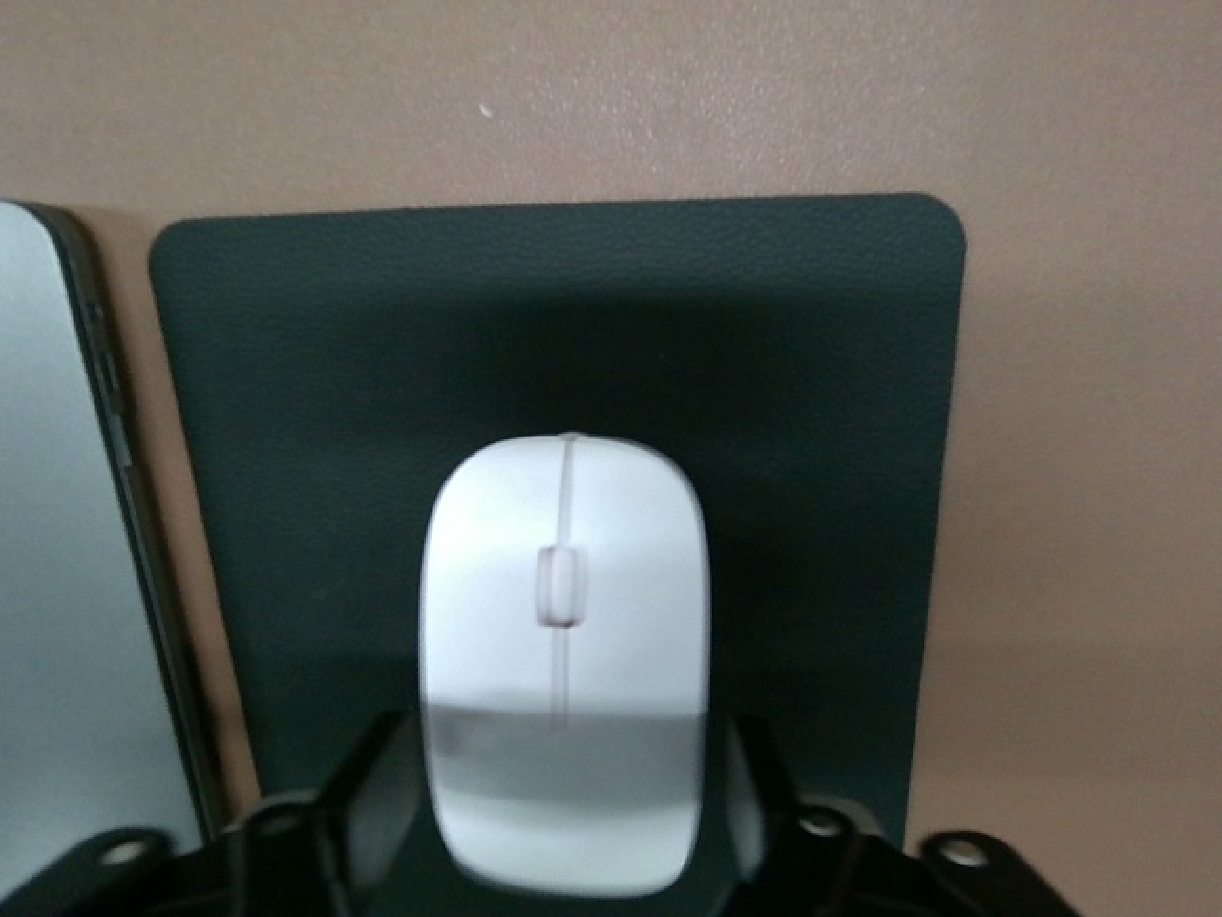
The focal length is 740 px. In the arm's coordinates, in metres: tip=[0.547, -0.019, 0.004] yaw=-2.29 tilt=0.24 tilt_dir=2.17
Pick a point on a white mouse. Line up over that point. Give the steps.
White mouse: pixel (566, 553)
Going straight down, the gripper lands at: (570, 746)
Error right in the image ≈ 0.002 m
Error up in the image ≈ 0.048 m
Image right, in the arm's axes = (cos(yaw), sin(yaw)) = (cos(-2.29), sin(-2.29)) = (-0.659, -0.752)
Image up, in the arm's axes = (-sin(yaw), cos(yaw)) = (0.752, -0.659)
Move = error right * image right + error up * image up = 0.002 * (-0.659, -0.752) + 0.048 * (0.752, -0.659) = (0.035, -0.033) m
Goal = tip + move = (0.547, -0.019) + (0.035, -0.033) = (0.582, -0.052) m
Length of the move = sqrt(0.035^2 + (-0.033)^2) = 0.048 m
Lined up before moving (within 0.02 m)? 0.048 >= 0.02, so no
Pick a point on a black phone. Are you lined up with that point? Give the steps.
Black phone: pixel (107, 746)
Going straight down, the gripper lands at: (570, 746)
Error right in the image ≈ -0.111 m
Error up in the image ≈ -0.005 m
Image right, in the arm's axes = (cos(yaw), sin(yaw)) = (cos(-2.29), sin(-2.29)) = (-0.659, -0.752)
Image up, in the arm's axes = (-sin(yaw), cos(yaw)) = (0.752, -0.659)
Move = error right * image right + error up * image up = -0.111 * (-0.659, -0.752) + (-0.005) * (0.752, -0.659) = (0.069, 0.087) m
Goal = tip + move = (0.547, -0.019) + (0.069, 0.087) = (0.616, 0.068) m
Length of the move = sqrt(0.069^2 + 0.087^2) = 0.111 m
Lined up (within 0.02 m)? 0.111 >= 0.02, so no
